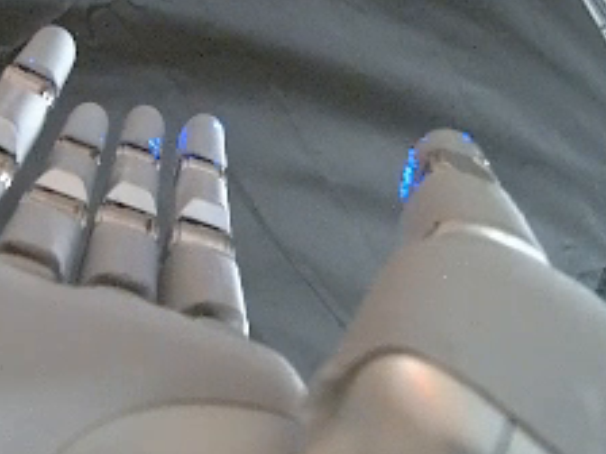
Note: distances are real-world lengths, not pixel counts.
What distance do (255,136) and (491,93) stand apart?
0.435m

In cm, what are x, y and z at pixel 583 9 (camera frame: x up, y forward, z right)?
(36.1, 114.8, 47.6)

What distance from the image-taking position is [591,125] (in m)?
1.107

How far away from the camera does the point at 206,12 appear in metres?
0.638

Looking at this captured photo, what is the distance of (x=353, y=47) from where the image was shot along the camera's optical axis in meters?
0.776

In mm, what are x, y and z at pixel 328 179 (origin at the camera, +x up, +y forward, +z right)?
(54, 727, 24)

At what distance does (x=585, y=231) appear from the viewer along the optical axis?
1.055 metres

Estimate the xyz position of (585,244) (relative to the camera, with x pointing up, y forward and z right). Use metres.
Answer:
(-0.016, 1.050, 0.417)

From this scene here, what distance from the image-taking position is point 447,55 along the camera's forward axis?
0.893 m

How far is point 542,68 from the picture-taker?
1.038 meters

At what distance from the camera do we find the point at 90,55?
1.786ft

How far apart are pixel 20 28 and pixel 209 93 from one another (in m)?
0.207

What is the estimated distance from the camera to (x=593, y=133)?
3.635ft

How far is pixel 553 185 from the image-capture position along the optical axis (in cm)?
101.4
